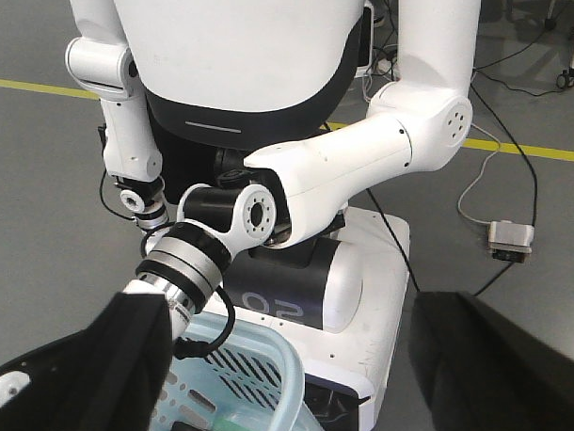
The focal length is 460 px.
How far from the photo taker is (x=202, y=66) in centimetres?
50.4

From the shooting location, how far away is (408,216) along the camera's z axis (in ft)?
5.149

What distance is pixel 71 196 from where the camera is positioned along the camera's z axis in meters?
1.774

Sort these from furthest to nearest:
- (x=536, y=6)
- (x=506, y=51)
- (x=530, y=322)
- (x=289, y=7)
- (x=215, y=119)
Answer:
1. (x=536, y=6)
2. (x=506, y=51)
3. (x=530, y=322)
4. (x=215, y=119)
5. (x=289, y=7)

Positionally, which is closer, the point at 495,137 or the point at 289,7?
the point at 289,7

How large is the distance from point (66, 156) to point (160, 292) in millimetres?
1834

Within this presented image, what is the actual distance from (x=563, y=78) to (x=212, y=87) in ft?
6.536

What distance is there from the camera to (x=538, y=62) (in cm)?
214.9

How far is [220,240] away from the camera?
37.3 cm

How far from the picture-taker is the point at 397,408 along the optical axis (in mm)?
1133

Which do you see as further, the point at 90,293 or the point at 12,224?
the point at 12,224

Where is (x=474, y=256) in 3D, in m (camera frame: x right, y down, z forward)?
(0.575, 0.125, 1.432)

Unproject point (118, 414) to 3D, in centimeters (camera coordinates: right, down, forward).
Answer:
(-3.0, 3.5, 8.3)

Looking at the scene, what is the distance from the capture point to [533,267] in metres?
1.387

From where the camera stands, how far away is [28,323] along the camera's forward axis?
4.560ft

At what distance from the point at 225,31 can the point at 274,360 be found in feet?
1.071

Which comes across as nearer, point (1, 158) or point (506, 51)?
point (1, 158)

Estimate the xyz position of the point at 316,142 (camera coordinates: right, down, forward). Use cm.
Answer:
(2.9, -7.1, 44.7)

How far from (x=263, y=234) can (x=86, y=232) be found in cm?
140.5

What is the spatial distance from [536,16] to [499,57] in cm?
51.5

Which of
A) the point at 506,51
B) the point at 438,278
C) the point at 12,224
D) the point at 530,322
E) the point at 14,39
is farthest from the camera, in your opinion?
the point at 14,39

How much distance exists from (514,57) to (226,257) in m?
2.276

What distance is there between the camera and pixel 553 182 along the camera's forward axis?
1.614m
